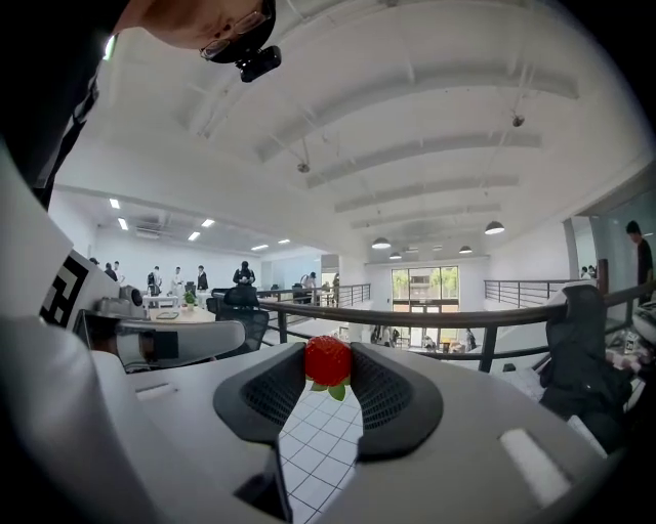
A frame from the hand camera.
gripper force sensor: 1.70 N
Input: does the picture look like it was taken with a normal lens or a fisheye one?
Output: it looks like a fisheye lens, since straight lines bend and the corners go dark.
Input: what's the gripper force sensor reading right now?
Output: the gripper force sensor reads 1.70 N.
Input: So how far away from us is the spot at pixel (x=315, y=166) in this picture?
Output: ~3.08 metres
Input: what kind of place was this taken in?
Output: it's a big indoor space with white walls, a high ceiling and a railing overlooking a lower floor.
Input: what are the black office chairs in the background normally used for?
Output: they're for sitting on, usually while working at a desk.
